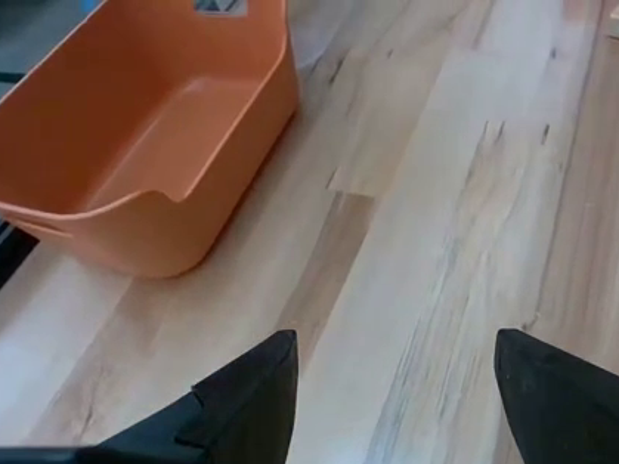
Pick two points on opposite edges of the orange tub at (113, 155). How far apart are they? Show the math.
Actual span ≈ 15.6 cm
Opposite edges: (50, 55), (251, 178)
Span in the image = √((251 - 50)² + (178 - 55)²) = 236 px
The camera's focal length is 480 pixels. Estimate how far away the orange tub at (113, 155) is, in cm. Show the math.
Distance from the camera = focal length × actual span / span in the image = 480 × 15.6 / 236 = 31.7 cm
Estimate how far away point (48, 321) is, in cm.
29.1
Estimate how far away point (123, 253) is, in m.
0.250
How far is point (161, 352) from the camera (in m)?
0.263
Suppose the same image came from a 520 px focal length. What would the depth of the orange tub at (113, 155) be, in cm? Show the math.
Distance from the camera = focal length × actual span / span in the image = 520 × 15.6 / 236 = 34.4 cm
